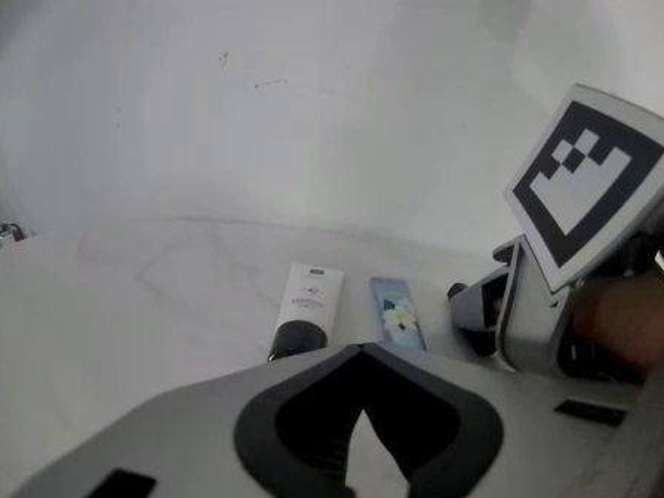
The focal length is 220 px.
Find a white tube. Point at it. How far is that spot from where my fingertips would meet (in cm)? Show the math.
Where the fingertips would meet: pixel (364, 338), depth ≈ 11.0 cm
White tube: pixel (304, 304), depth ≈ 14.3 cm
Forward = object depth - fingertip depth = 14.3 - 11.0 = 3.3 cm
Right of the fingertips ≈ -3.8 cm
Down from the fingertips ≈ -0.8 cm
Total distance = √(forward² + right² + down²) = √(3.3² + (-3.8)² + (-0.8)²) = 5.1 cm
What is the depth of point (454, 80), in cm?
21.9
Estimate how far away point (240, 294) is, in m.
0.173
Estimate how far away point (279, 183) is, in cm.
28.2
